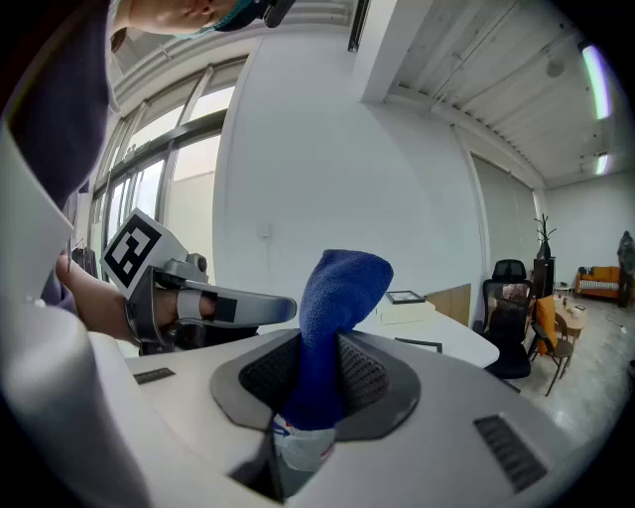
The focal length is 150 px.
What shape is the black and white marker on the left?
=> Square
Tell me the distance between pixel (427, 293) and the blue cloth located at (339, 289). Say it as you would aloud.
=> one hundred fifteen centimetres
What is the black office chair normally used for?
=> Sitting on
Give the 3D distance separating pixel (244, 317) and pixel (299, 250). Say it as you would aloud.
=> seventy-seven centimetres
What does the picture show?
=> A fisheye view of a gripper holding a fuzzy blue fabric item in a bright white room, with a person's hand and another gripper device on the left and chairs in the background.
Estimate how far from the lens pixel (427, 293) is. Say it as you would aloud.
=> ninety-three centimetres
